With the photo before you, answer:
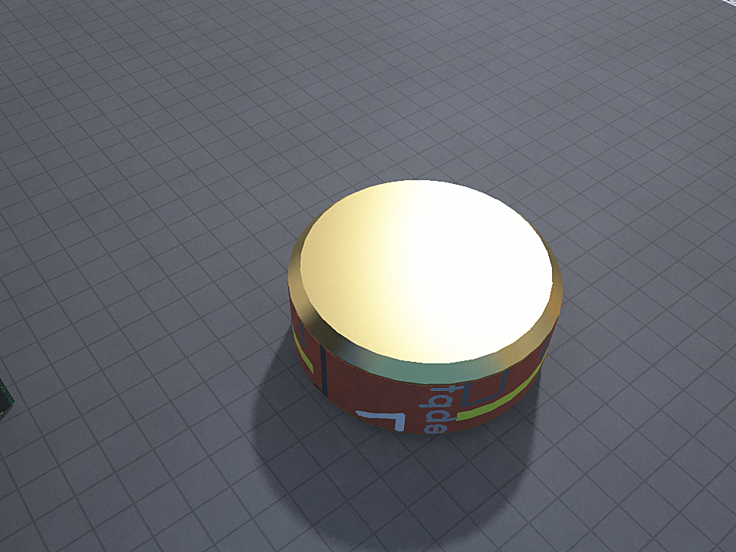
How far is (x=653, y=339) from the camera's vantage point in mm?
245

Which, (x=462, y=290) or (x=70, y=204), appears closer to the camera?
(x=462, y=290)

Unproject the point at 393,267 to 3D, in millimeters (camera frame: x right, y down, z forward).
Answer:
(8, -3, 218)

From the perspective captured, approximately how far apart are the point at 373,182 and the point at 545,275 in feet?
0.343

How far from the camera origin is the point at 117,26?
1.255 ft

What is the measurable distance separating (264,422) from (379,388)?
43 mm

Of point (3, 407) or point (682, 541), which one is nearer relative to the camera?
point (682, 541)

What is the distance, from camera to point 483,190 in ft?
0.974

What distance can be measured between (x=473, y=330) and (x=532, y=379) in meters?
0.034

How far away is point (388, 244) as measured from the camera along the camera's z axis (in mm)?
225

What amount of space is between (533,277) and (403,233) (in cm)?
4.3

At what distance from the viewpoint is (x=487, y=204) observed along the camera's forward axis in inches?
9.38

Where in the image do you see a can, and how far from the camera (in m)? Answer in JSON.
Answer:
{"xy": [422, 306], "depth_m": 0.208}

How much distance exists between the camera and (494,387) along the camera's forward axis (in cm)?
20.3

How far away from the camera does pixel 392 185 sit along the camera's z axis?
0.801 ft

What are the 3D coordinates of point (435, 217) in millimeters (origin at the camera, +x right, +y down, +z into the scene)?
(22, -19, 234)

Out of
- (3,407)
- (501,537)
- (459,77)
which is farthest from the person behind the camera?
(459,77)

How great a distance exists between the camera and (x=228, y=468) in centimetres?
21.0
